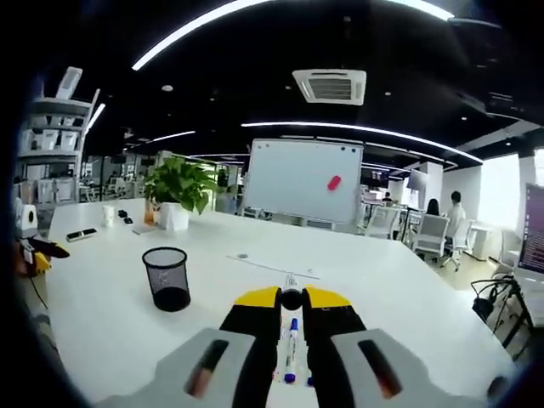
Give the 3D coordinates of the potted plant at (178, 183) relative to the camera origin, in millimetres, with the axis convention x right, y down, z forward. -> (-426, -101, 631)
